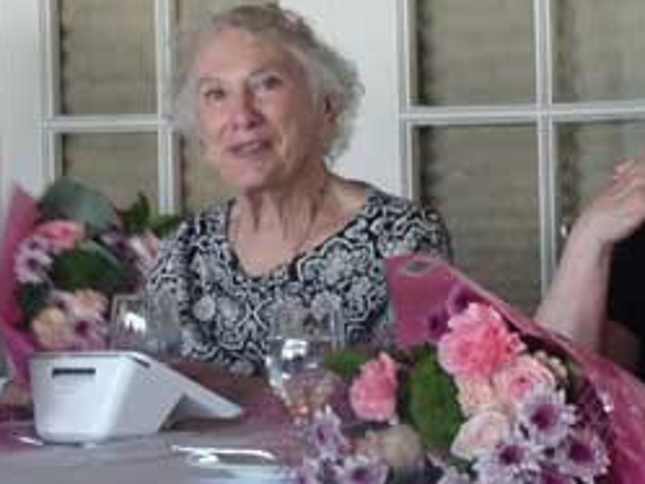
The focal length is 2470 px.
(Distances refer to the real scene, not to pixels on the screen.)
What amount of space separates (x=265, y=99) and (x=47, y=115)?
127 cm

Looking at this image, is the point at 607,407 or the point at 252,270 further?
the point at 252,270

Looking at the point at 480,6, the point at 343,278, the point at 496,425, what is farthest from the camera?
the point at 480,6

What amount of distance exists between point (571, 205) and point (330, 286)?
89 centimetres

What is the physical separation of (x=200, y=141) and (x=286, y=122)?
128mm

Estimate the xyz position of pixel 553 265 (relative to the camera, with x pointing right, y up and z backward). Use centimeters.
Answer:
(36, -4, -392)

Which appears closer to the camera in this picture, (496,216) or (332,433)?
(332,433)

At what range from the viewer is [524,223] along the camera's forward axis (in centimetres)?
396

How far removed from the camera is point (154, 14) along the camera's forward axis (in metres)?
4.31

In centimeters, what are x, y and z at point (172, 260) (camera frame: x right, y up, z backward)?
(-20, -2, -320)

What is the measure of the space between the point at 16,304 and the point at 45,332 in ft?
0.17

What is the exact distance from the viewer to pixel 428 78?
4033mm

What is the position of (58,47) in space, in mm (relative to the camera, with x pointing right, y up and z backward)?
(-471, 346, -4385)

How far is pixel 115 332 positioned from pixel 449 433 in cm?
78

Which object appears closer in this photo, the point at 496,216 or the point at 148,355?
the point at 148,355

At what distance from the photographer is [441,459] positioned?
192 centimetres

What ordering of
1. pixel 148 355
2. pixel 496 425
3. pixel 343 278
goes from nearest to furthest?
pixel 496 425
pixel 148 355
pixel 343 278

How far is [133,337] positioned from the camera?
260 centimetres

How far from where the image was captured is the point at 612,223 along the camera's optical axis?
2.52 metres

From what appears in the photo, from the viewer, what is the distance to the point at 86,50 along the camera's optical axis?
4.38 m

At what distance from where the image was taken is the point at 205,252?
127 inches

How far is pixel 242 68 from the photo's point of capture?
10.4 feet

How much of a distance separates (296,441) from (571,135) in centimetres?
185
